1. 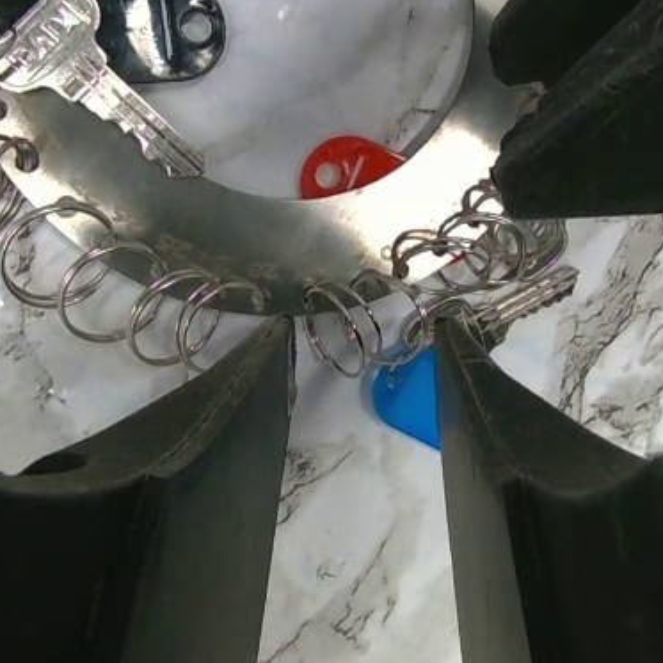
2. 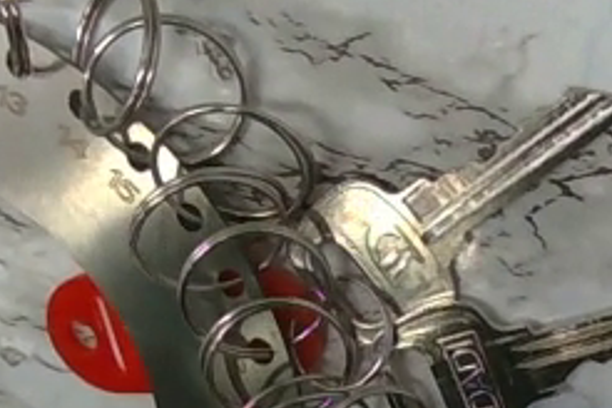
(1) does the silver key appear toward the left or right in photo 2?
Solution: right
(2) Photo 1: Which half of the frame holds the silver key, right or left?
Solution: left
